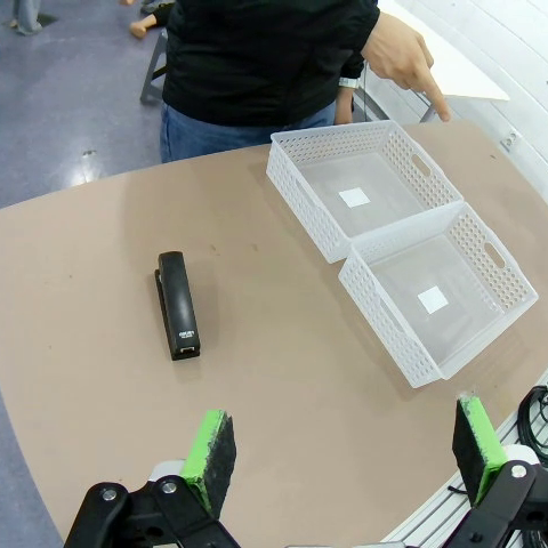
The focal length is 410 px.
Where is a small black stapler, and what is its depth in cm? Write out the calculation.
Location: (172, 284)
Opposite edges: (166, 252), (187, 357)
Size in pixels = sqrt((187 - 166)^2 + (357 - 252)^2) = 107 px
True size ≈ 12.0 cm
Distance from the camera = focal length * true size / size in pixels = 410 * 12.0 / 107 = 46.0 cm
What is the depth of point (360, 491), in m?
0.441
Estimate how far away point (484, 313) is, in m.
0.671
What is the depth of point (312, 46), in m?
0.551
